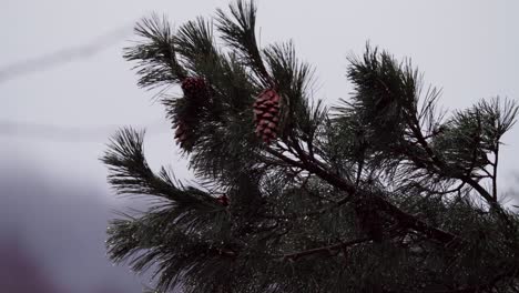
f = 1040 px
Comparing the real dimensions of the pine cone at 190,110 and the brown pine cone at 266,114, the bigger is the pine cone.
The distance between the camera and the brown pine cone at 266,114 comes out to six feet.
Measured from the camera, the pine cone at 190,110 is seven feet away.
